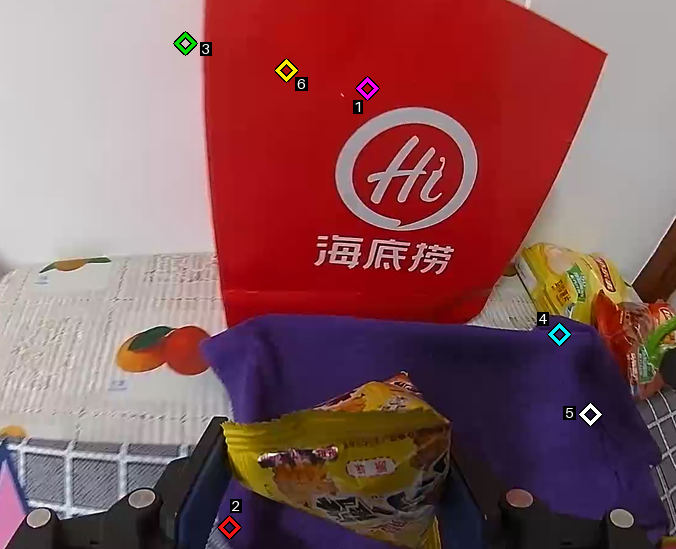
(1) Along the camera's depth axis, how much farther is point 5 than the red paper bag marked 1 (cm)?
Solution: 10.1cm
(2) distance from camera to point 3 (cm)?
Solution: 23.2cm
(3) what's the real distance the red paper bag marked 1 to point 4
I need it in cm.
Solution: 27.6cm
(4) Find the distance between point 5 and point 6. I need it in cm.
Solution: 35.8cm
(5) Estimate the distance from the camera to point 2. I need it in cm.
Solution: 15.3cm
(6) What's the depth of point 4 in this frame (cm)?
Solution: 30.6cm
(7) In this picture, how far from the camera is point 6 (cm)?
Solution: 15.9cm
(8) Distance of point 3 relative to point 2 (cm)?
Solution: 32.5cm
